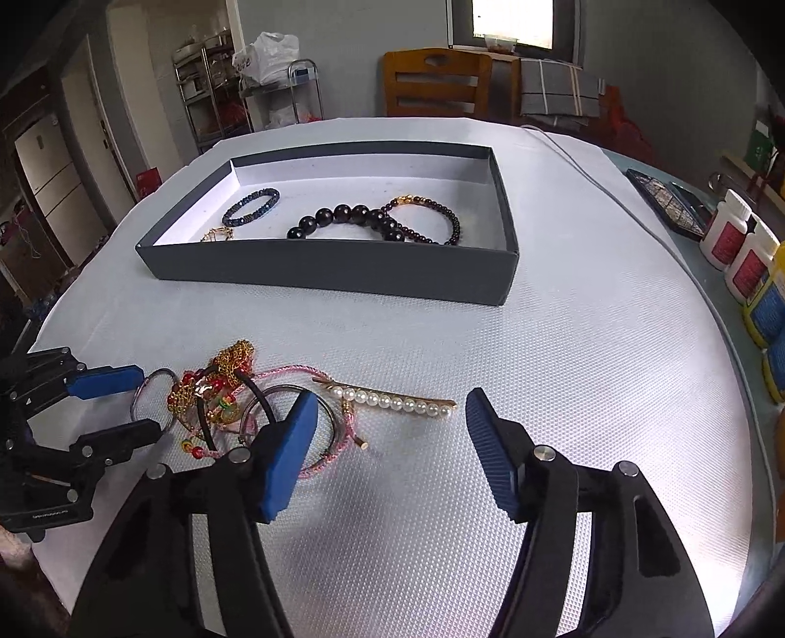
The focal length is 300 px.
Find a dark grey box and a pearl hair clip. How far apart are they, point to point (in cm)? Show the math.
Dark grey box: pixel (464, 273), depth ≈ 15.6 cm
Pearl hair clip: pixel (372, 397), depth ≈ 13.5 cm
Offset in the image plane ≈ 7.7 cm
Depth offset = 15.6 - 13.5 = 2.1 cm
Straight-line distance = √(offset in the image plane² + depth offset²) = √(7.7² + 2.1²) = 8.0 cm
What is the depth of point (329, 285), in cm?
18.5
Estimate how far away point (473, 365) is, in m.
0.15
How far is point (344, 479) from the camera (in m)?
0.12
